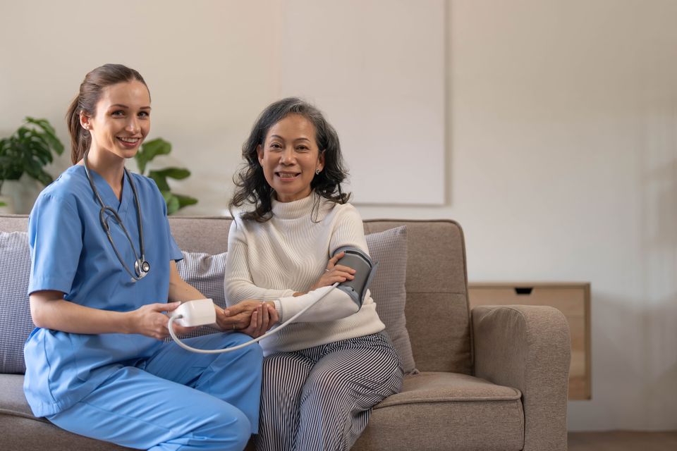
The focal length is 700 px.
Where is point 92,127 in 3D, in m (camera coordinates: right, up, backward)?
(-0.54, 0.21, -1.54)

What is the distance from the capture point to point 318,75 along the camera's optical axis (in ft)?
10.9

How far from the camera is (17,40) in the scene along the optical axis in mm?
3277

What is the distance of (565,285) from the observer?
2979mm

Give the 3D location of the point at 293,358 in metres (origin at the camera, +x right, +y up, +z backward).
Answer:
(-0.11, -0.32, -1.69)

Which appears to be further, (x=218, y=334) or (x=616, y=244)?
(x=616, y=244)

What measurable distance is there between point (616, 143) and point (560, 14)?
67 cm

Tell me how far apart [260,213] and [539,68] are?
79.4 inches

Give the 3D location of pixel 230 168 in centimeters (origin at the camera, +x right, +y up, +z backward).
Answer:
(-51, 27, -332)

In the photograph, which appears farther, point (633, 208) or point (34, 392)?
point (633, 208)

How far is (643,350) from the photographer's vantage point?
10.9ft

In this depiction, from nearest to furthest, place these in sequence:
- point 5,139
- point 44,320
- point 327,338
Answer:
point 44,320, point 327,338, point 5,139

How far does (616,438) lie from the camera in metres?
3.18

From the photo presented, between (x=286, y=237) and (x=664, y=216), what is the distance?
2246mm

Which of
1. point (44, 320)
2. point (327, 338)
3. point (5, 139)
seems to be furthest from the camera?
point (5, 139)

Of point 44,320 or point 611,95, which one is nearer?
point 44,320

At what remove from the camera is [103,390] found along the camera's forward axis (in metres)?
1.40

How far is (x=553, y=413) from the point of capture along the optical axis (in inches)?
65.5

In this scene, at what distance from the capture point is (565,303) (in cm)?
298

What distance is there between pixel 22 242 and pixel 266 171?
760 millimetres

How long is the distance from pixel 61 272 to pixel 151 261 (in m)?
0.25

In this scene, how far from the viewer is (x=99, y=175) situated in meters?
1.55

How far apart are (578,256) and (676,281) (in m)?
0.47
